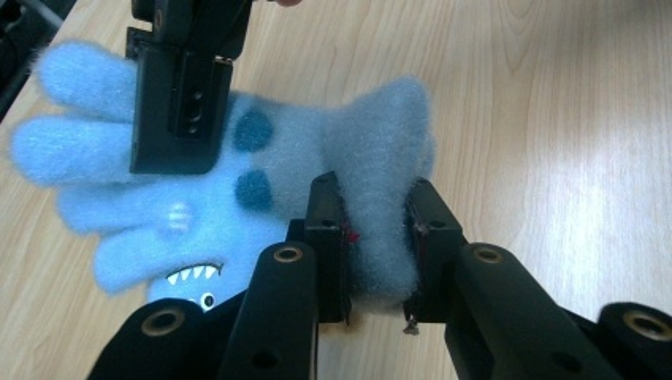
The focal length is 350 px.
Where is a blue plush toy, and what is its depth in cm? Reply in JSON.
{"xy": [187, 227], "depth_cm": 12.2}
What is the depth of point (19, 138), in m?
0.098
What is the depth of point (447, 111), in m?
0.225
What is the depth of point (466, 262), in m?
0.069
